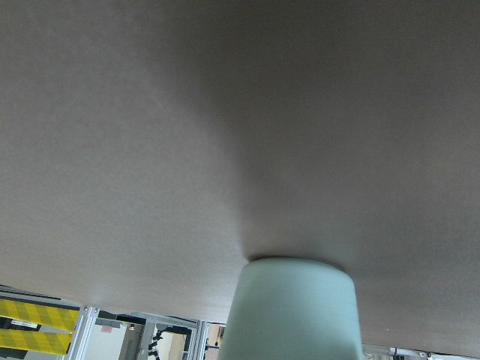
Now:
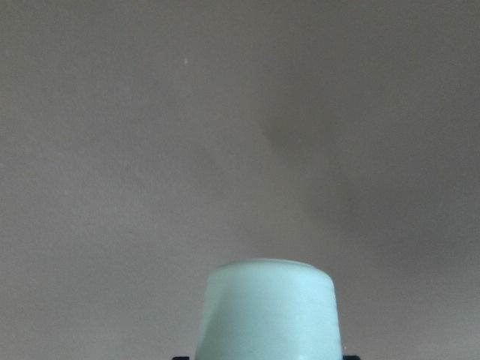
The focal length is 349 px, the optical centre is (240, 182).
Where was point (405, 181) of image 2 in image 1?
out of view
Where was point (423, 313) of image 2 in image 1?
out of view
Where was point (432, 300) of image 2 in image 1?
out of view
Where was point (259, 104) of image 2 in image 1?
out of view
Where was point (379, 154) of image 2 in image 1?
out of view
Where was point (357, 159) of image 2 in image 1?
out of view
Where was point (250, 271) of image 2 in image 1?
moved
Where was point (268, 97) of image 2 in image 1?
out of view
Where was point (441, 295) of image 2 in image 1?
out of view
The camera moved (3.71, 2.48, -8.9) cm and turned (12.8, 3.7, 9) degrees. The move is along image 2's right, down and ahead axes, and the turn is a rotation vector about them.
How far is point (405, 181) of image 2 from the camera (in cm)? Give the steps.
Match in image 1: out of view, so can't triangulate
Depth by eye: about 19.3 cm
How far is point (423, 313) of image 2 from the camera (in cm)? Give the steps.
Match in image 1: out of view, so can't triangulate
Depth by eye: about 37.9 cm
